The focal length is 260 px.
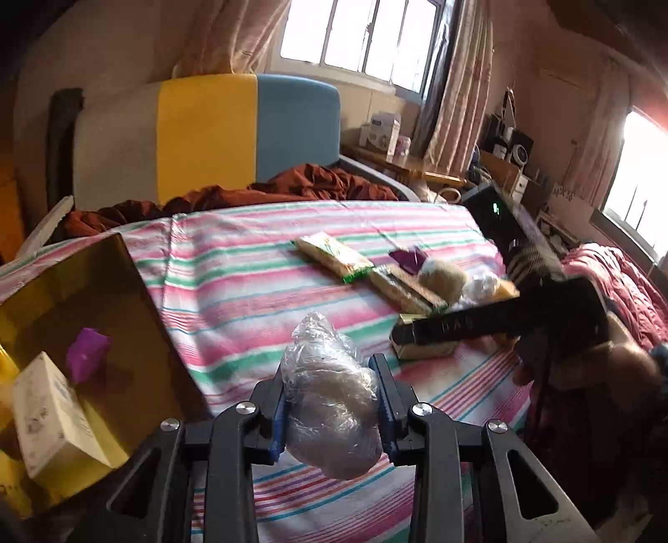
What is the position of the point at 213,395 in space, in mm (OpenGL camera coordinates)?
(-96, -84, -179)

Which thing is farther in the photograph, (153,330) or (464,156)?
(464,156)

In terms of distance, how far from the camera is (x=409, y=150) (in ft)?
5.002

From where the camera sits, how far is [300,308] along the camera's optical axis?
10.59 inches

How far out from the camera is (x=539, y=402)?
118 mm

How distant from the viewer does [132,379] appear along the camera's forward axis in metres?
0.163

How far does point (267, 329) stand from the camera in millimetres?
238

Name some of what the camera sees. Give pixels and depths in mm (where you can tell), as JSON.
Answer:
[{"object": "open cardboard box", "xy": [105, 293]}, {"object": "rust-coloured blanket", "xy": [292, 184], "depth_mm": 610}, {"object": "white carton", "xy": [54, 414]}, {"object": "cluttered desk", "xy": [501, 167], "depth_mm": 1666}, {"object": "yellow-and-blue headboard", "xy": [234, 130], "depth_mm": 747}, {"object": "purple packet", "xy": [86, 355]}]

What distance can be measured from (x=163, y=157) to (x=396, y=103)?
54.38 inches

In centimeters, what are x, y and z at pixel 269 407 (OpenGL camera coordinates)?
(-2.1, -3.9, -7.9)

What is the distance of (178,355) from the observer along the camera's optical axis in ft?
0.637

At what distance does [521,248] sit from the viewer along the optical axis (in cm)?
12.4

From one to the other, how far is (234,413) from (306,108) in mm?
1093

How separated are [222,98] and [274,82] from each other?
21.9cm

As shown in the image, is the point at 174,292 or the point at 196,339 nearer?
the point at 196,339

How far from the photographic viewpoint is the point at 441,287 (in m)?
0.311

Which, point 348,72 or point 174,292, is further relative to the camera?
point 348,72

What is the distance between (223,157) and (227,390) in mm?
879
